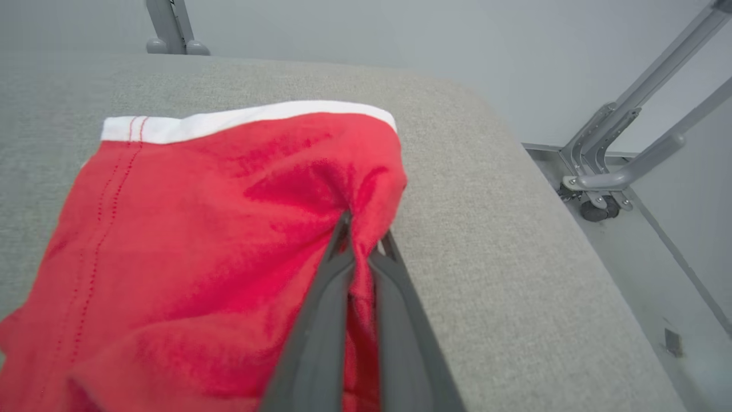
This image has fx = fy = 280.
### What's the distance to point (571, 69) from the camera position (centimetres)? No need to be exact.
Its depth is about 62cm.

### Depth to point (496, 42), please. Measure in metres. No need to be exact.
About 0.57m from the camera.

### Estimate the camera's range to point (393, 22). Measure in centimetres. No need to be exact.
52cm.

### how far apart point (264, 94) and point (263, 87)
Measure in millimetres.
About 9mm, straight-line.

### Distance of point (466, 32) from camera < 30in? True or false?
true

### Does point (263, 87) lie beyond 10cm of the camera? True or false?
true

